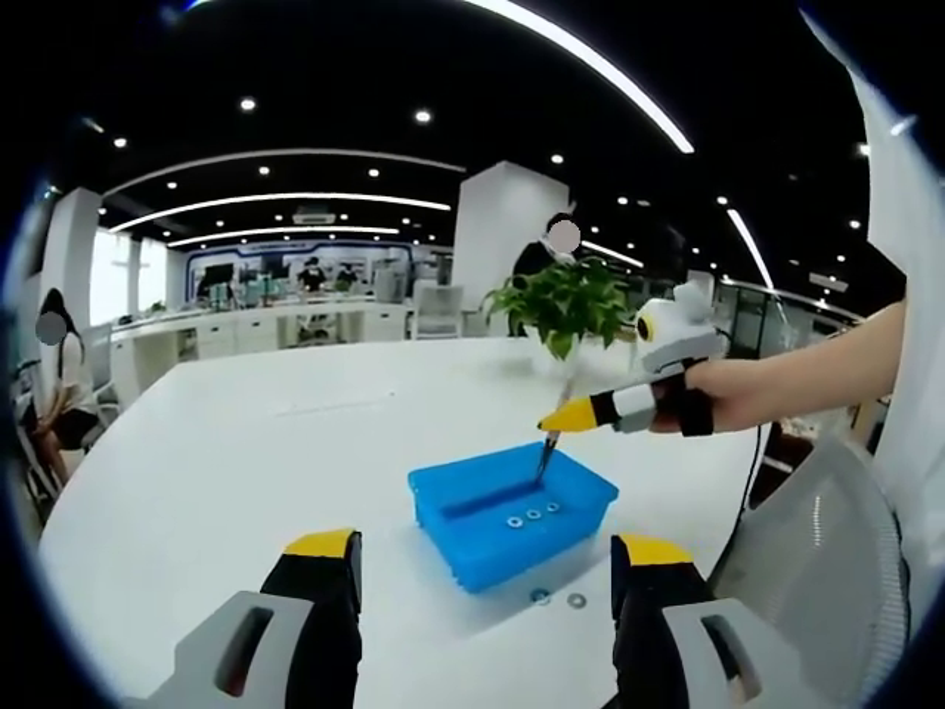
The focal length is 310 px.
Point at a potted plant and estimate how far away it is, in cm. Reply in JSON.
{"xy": [569, 303], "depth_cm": 70.3}
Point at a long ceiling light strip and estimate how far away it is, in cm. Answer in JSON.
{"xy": [276, 195], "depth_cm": 303.8}
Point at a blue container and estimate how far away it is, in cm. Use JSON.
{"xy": [496, 523], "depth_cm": 28.7}
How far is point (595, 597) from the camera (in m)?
0.20
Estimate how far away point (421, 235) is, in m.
4.88
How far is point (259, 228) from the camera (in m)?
3.68
